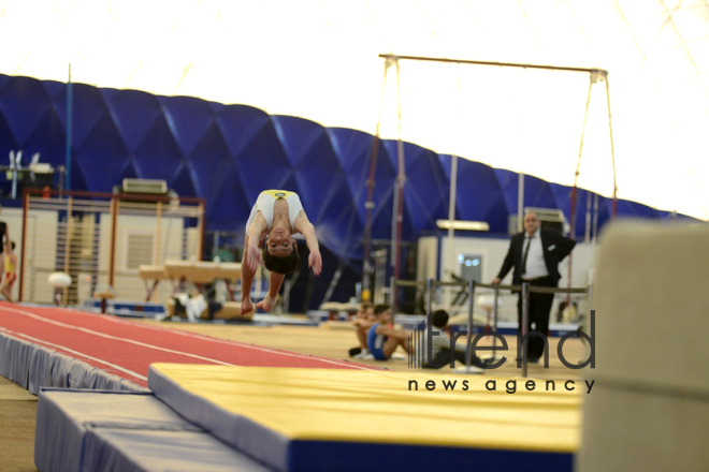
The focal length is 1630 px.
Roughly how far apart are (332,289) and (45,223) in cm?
1253

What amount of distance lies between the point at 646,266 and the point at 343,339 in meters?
18.7

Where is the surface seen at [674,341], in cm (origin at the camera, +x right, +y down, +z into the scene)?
(52, 17, 263)

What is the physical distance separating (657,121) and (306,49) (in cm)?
1054

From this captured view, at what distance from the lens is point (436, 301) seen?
36094 millimetres

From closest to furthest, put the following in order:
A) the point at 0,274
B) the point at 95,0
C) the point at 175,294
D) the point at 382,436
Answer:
the point at 382,436 → the point at 0,274 → the point at 175,294 → the point at 95,0

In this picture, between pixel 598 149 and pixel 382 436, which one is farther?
pixel 598 149

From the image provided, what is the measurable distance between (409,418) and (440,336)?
775 centimetres

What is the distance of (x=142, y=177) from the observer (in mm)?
43125

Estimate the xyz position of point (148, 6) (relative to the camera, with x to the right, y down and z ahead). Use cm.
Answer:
(-542, -604, 4291)

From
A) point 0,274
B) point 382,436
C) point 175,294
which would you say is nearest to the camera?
point 382,436

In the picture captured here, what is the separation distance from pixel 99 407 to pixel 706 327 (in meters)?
3.36

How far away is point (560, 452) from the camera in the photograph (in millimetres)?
3949

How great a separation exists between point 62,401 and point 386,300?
3264 cm

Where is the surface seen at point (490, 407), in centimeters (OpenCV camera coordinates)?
(46, 58, 548)

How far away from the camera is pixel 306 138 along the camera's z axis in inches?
1807

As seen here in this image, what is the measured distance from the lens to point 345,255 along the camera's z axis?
44.8 meters

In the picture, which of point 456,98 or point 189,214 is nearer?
point 189,214

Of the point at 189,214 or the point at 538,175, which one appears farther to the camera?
the point at 538,175

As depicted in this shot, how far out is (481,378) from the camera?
26.7 feet

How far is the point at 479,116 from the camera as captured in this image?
4356 centimetres

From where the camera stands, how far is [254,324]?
2862cm

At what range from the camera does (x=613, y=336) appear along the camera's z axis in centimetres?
278
